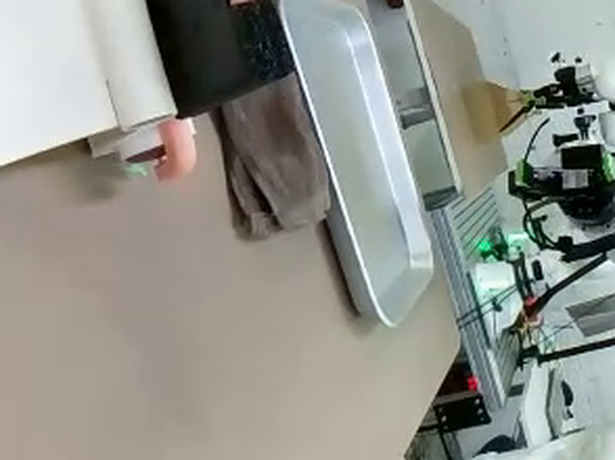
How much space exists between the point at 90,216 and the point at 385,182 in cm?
60.9

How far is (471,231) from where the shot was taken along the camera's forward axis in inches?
87.15

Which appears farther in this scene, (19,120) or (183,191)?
(183,191)

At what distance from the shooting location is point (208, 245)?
0.523 meters

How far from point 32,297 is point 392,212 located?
0.662 metres

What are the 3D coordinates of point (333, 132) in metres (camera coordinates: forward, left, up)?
(0.838, -0.028, 0.109)

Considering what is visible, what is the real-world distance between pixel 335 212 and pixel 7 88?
17.72 inches

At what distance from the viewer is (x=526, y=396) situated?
2.294 m

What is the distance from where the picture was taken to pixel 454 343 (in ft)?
3.628

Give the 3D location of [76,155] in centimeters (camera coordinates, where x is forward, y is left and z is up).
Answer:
(41.5, 13.1, 4.3)

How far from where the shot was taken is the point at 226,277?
0.538 m

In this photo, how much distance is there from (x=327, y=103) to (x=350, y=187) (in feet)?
0.318

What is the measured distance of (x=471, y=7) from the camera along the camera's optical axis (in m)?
4.033

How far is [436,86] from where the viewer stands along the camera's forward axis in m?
2.091

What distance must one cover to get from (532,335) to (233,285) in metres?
2.316

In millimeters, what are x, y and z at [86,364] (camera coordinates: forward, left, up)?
(377, 115, -67)

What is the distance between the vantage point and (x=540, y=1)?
3892 mm

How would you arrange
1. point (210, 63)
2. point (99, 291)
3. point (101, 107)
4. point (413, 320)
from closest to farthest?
point (210, 63), point (101, 107), point (99, 291), point (413, 320)

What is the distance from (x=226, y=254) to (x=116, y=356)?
0.530 feet

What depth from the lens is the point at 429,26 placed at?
223.5cm

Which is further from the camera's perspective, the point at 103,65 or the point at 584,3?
the point at 584,3

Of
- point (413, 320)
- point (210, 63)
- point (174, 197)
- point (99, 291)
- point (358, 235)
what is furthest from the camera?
point (413, 320)

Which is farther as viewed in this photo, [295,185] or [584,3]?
[584,3]
